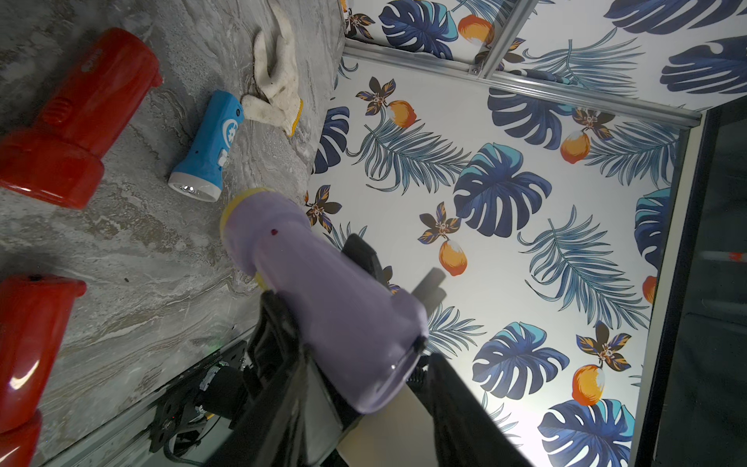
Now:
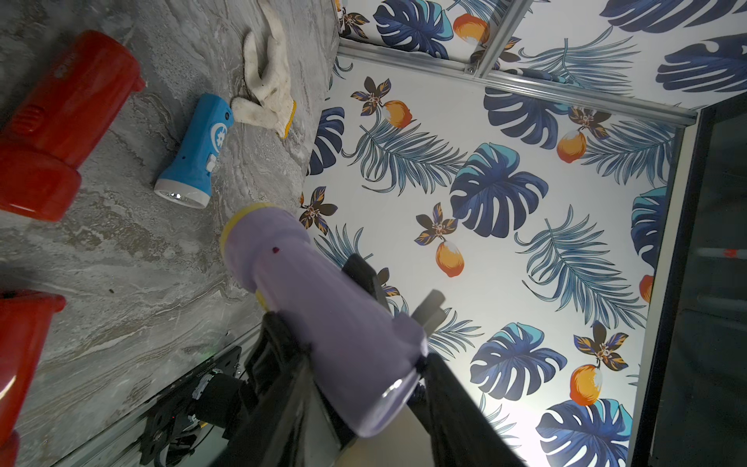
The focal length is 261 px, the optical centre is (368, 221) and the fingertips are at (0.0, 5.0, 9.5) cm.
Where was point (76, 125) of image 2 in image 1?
[100, 117]
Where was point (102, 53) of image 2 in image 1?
[124, 49]
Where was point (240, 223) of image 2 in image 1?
[240, 206]
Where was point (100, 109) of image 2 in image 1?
[122, 103]
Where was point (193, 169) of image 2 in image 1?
[205, 164]
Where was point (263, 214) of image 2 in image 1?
[264, 197]
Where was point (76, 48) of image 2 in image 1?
[101, 44]
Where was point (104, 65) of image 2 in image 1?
[126, 61]
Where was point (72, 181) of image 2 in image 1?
[96, 170]
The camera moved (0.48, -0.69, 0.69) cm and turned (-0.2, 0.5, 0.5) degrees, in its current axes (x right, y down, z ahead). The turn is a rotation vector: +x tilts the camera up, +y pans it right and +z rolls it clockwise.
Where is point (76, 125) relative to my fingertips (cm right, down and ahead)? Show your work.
Match in image 1: (100, 117)
Lens distortion: small
With the camera's turn undone = (100, 117) rotated by (0.2, -0.5, -0.5) degrees = (94, 117)
Parallax in x = 94 − 76 = 18 px
Pixels from centre = 94 − 368 = -274 px
Depth = (focal length × move right − pixels from centre × move ahead) / parallax = (261 × 0.48 − (-274) × 0.69) / 18 = (125.28 − (-189.06)) / 18 = 314.34 / 18 = 17.5 cm
Right of the camera ≈ -19.6 cm
Down from the camera ≈ -5.9 cm
Offset = (right, down, depth) − fingertips = (-19.6, -5.9, 17.5) − (0.0, 5.0, 9.5) = (-19.6, -10.9, 8.0) cm
Would closing now pinch that exact spot? no
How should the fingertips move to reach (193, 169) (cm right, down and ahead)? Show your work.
Match in image 1: (205, 164)
Lens distortion: small
With the camera's turn undone = (205, 164) rotated by (0.2, -0.5, -0.5) degrees = (201, 164)
Parallax in x = 201 − 193 = 8 px, too small to triangulate
Depth ≈ 26.5 cm
Right of the camera ≈ -17.8 cm
Down from the camera ≈ -4.9 cm
Offset = (right, down, depth) − fingertips = (-17.8, -4.9, 26.5) − (0.0, 5.0, 9.5) = (-17.8, -9.9, 17.0) cm
Would closing now pinch that exact spot? no
